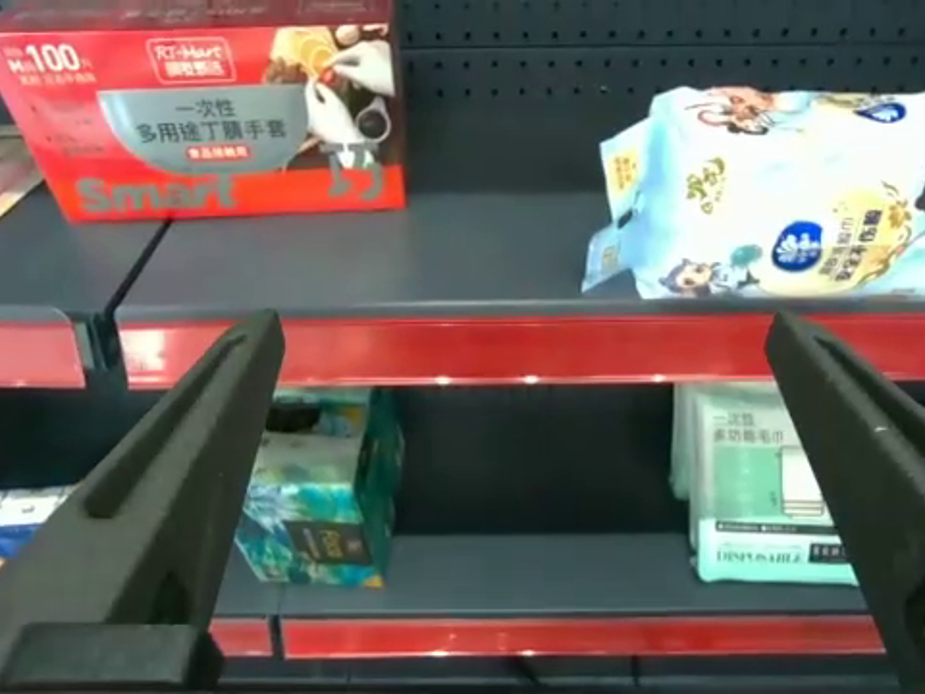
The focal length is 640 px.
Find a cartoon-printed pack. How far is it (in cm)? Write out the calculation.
Pixel: (831, 193)
Edge pixels: (839, 93), (839, 295)
Span in pixels = 295 - 93 = 202 px
Physical span ~ 10.5 cm
Distance = focal length * physical span / span in pixels = 640 * 10.5 / 202 = 33.3 cm
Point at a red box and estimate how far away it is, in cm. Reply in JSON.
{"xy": [193, 106], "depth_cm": 38.2}
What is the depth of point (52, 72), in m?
0.37
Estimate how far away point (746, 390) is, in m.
0.68
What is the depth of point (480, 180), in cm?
46.6
